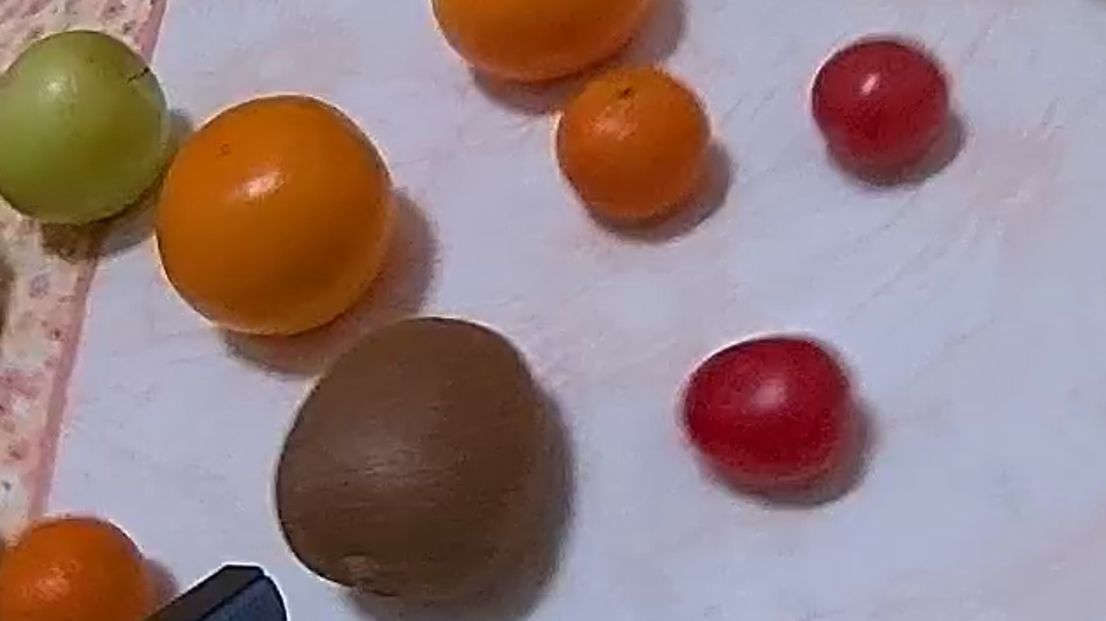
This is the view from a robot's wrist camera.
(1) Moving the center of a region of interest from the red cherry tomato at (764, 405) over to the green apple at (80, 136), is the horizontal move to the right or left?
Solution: left
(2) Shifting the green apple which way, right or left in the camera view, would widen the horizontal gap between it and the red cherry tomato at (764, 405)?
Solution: left
